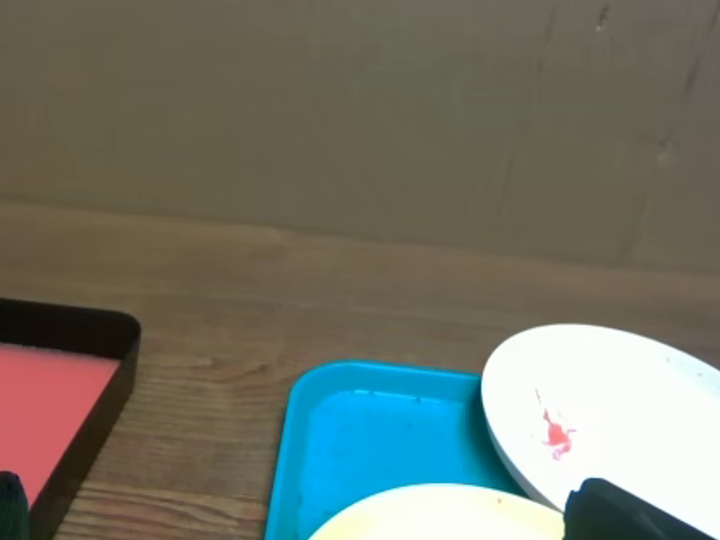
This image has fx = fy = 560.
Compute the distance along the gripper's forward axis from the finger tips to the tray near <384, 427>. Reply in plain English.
Along the gripper's pointing direction, the tray near <384, 427> lies ahead of the fingertips by 21.0 cm.

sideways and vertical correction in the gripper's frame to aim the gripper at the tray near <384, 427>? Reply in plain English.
The in-plane displacement from the gripper axis to the tray near <384, 427> amounts to 5.3 cm to the right and 15.0 cm down.

